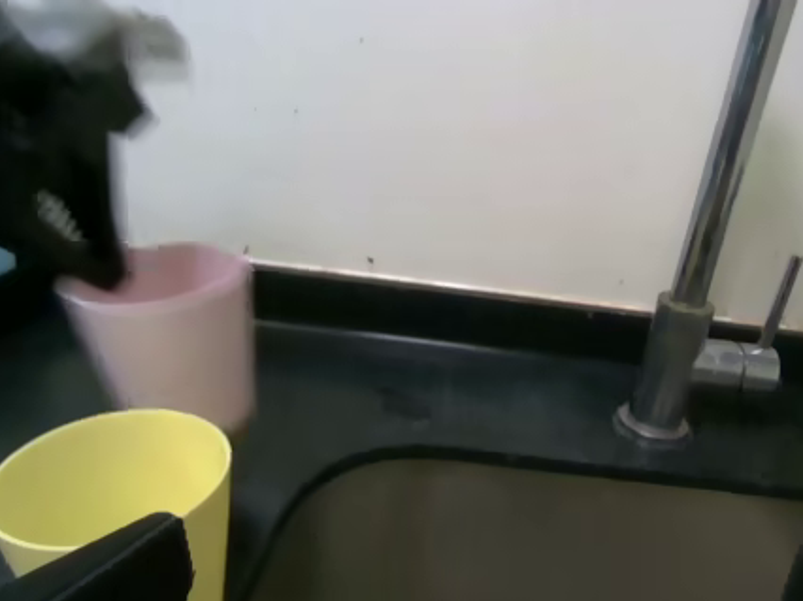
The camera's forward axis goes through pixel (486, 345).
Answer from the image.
quick one: x, y, z of the faucet from the camera in centimeters? axes x right, y down, z forward.
Answer:
12.9, 0.9, 40.1
Estimate the pink cup's position minus the fingertip point, component-wise along the camera axes x right, y down, z forward, in centimeters.
Answer:
-14.2, -3.6, 17.1
